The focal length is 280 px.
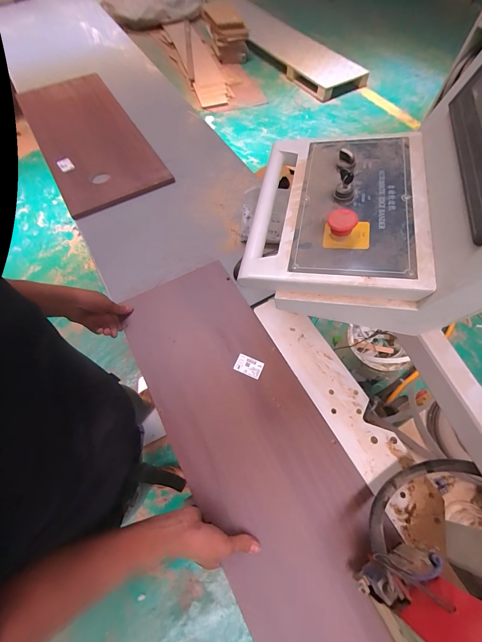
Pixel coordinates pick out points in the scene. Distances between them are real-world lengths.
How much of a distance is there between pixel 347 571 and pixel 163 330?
1.911ft

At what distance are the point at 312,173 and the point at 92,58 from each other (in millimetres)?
1715

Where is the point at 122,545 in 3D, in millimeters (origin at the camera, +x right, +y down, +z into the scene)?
(-168, 318, 403)

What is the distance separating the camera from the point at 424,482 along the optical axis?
53.9 centimetres

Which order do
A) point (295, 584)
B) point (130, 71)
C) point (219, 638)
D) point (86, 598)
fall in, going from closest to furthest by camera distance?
point (86, 598), point (295, 584), point (219, 638), point (130, 71)

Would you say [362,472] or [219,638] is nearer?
[362,472]

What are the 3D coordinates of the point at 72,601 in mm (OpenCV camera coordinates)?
(-205, 340, 345)

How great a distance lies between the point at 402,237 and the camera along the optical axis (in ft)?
1.25

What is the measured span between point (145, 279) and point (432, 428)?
0.97 metres

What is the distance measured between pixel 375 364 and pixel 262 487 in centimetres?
84.3

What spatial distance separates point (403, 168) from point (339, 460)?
525 mm

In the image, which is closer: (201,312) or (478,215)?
(478,215)

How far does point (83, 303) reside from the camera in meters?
0.60

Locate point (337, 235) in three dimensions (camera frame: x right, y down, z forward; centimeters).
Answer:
(13.2, -11.7, 38.9)

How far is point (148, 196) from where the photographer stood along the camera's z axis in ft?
3.00

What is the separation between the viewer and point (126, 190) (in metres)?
0.92

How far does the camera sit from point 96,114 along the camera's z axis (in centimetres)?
111.7

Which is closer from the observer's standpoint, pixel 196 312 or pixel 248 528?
pixel 248 528

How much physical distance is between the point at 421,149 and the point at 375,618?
75.6cm

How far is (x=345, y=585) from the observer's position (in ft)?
1.58

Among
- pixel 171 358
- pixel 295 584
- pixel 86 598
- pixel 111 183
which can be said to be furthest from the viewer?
pixel 111 183

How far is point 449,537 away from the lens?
0.56m

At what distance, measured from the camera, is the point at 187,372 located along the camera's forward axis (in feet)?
2.10
